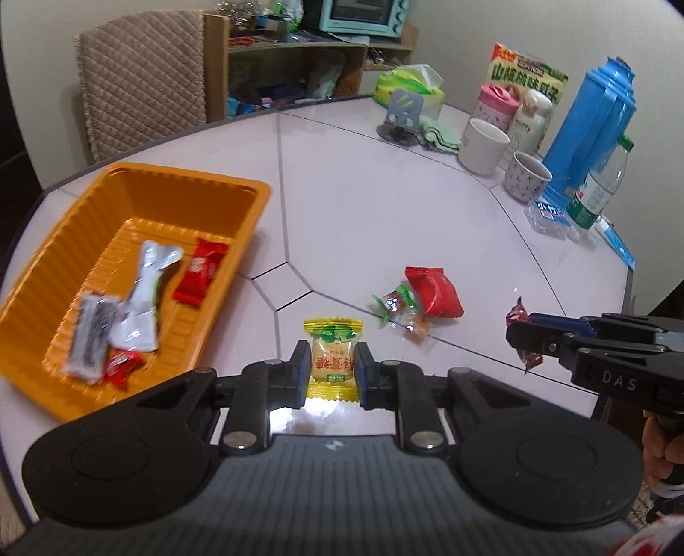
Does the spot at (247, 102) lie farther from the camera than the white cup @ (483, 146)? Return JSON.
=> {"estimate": true}
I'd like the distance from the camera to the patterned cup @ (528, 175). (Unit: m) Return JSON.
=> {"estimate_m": 0.462}
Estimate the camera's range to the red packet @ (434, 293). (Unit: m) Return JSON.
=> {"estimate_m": 0.305}
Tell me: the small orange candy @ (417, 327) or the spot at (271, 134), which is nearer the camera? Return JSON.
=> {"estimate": "small orange candy @ (417, 327)"}
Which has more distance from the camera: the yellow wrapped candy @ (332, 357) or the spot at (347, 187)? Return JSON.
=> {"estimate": "spot at (347, 187)"}
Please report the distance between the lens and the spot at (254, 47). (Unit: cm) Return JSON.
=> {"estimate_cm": 77.4}
